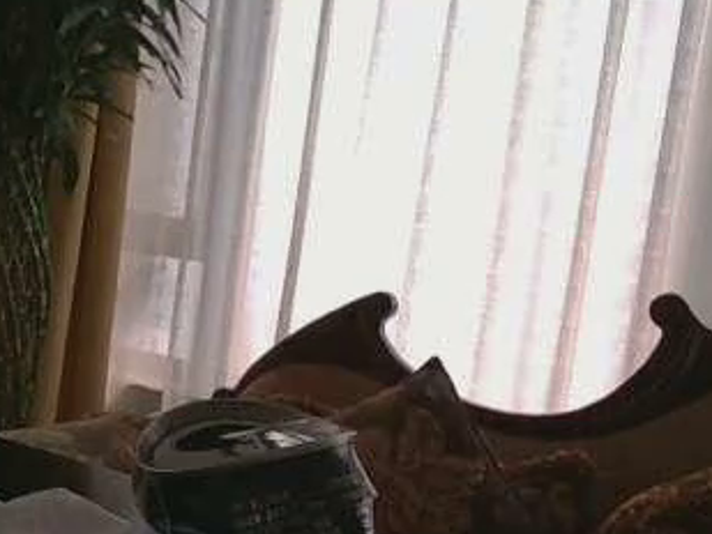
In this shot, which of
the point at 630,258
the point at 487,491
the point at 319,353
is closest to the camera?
the point at 487,491

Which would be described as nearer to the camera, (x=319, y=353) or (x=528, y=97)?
(x=319, y=353)

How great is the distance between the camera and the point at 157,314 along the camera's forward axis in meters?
2.71

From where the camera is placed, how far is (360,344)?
1.77m

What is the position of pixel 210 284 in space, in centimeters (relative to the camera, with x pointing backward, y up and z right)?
(-262.0, -5.5, -41.9)

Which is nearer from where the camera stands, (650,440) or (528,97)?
(650,440)

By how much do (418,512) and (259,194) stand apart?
4.754ft

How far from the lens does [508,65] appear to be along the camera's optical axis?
229.4cm

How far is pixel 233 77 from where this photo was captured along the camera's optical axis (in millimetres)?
2636

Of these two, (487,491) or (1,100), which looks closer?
(487,491)

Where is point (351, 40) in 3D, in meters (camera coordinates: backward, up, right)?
(-2.483, 0.597, -0.011)

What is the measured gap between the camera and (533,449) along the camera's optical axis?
1.55 m

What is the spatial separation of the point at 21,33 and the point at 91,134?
2.271ft

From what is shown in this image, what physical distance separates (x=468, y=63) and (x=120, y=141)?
1038mm

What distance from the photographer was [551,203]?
2.22 meters

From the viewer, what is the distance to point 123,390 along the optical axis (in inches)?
108.66

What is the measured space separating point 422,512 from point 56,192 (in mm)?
1591

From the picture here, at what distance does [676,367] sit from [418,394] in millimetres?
461

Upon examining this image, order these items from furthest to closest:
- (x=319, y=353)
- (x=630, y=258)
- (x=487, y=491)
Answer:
(x=630, y=258) > (x=319, y=353) > (x=487, y=491)

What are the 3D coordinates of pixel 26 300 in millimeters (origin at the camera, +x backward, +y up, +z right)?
(-2097, -80, -765)

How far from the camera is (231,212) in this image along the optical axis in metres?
2.61

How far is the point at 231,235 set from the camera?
2.60 metres

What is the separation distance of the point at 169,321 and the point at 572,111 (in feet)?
4.25
